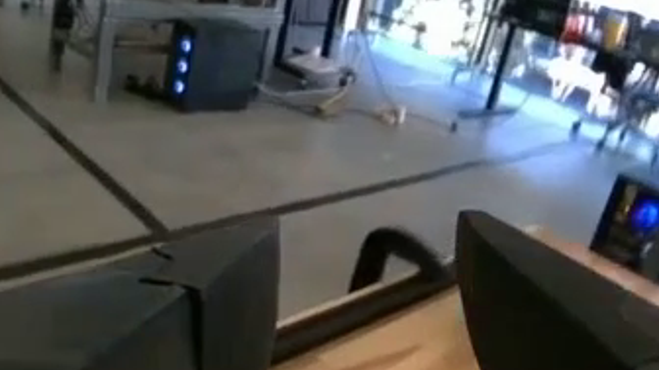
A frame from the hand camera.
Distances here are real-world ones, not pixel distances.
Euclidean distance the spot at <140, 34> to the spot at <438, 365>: 3.73 m.
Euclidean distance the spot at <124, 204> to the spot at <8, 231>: 0.48 m.
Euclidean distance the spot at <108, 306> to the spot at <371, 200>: 3.05 m.
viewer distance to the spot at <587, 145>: 4.84 m.
